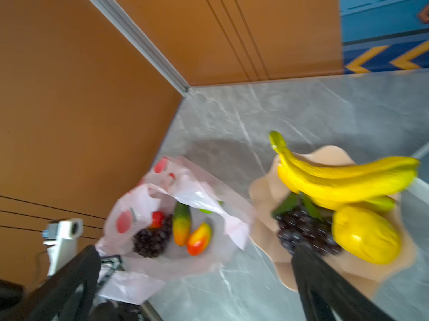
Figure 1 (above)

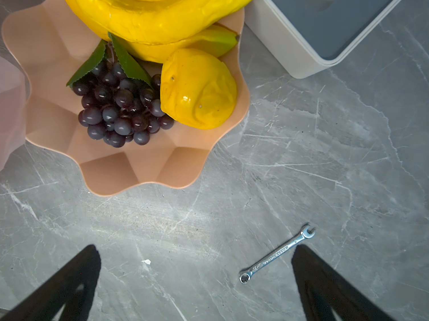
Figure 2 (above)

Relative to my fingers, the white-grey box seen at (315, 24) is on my right.
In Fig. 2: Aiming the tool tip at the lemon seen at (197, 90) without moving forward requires 3 mm left and 54 mm up.
